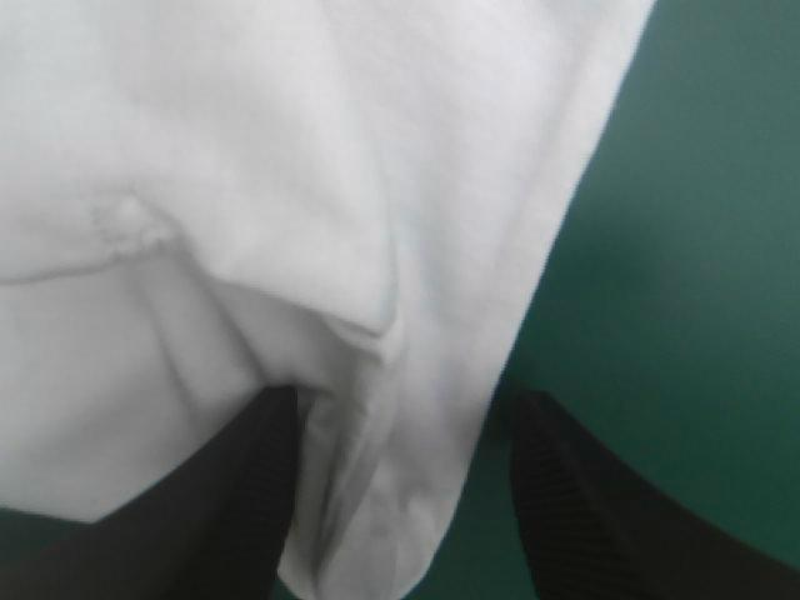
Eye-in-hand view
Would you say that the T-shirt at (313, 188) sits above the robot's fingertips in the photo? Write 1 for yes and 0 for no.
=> 1
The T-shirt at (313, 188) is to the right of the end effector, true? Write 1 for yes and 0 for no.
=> 0
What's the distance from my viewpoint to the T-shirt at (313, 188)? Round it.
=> Roughly 10 centimetres
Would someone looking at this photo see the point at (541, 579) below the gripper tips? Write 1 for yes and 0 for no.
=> 1
